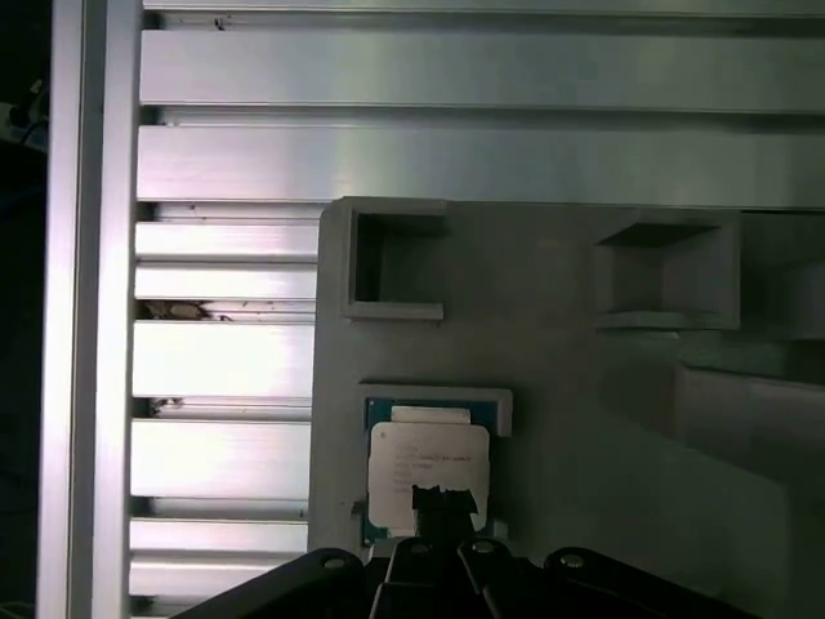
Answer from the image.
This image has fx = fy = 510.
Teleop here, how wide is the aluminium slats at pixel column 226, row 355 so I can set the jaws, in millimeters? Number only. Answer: 30
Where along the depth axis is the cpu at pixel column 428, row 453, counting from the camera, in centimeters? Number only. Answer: 18
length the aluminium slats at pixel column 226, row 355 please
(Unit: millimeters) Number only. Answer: 72
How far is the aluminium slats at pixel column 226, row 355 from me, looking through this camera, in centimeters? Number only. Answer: 20
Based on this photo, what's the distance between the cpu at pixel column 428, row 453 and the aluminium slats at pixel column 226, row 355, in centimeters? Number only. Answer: 9
